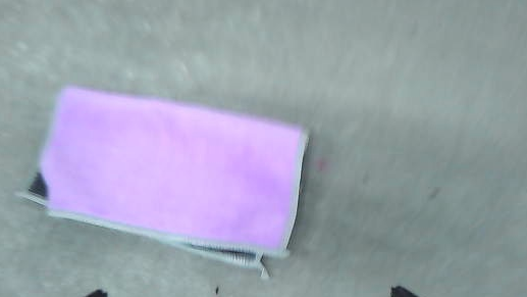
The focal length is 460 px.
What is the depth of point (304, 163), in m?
0.388
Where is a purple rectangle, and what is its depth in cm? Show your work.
Position in the image: (169, 169)
Edge pixels: (49, 133), (298, 207)
Size in pixels = √((298 - 49)² + (207 - 133)²) = 260 px
Actual size ≈ 22.7 cm
Distance = focal length × actual size / size in pixels = 460 × 22.7 / 260 = 40.2 cm
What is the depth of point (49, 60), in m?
0.455
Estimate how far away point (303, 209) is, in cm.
37.6
